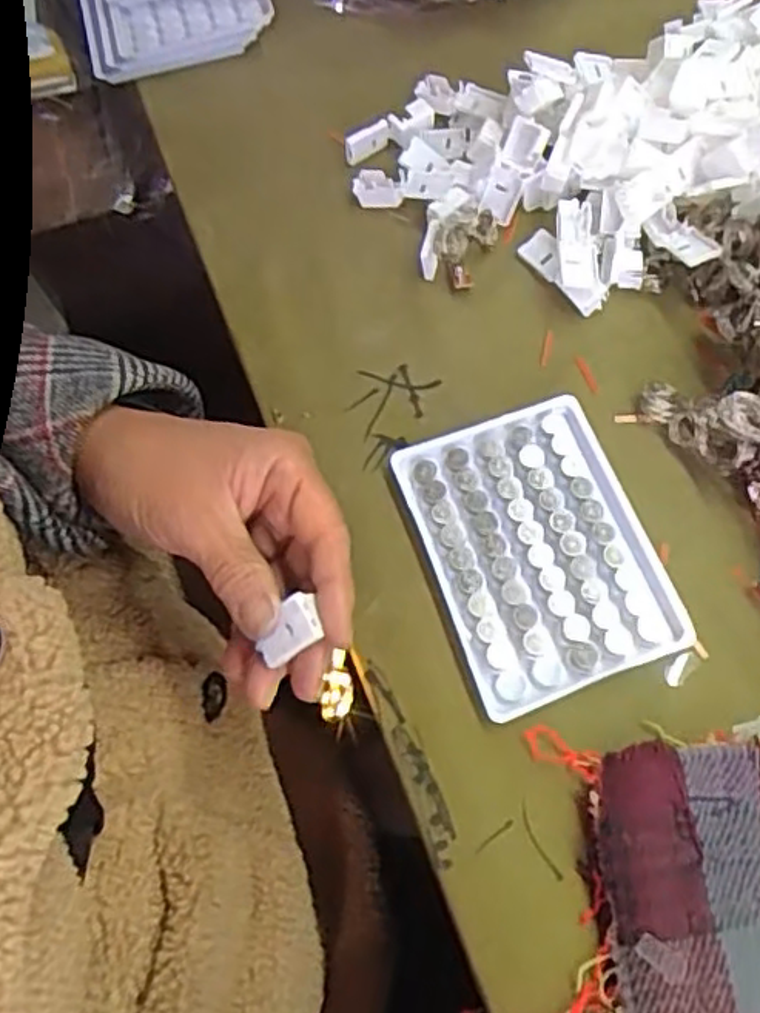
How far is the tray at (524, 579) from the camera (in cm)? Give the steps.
Opposite edges: (490, 418), (594, 685)
Real size ≈ 12.7 cm
Size in pixels = √((594 - 490)² + (685 - 418)²) = 287 px
Focal length ≈ 870 px
Depth = focal length · real size / size in pixels = 870 · 12.7 / 287 = 38.5 cm
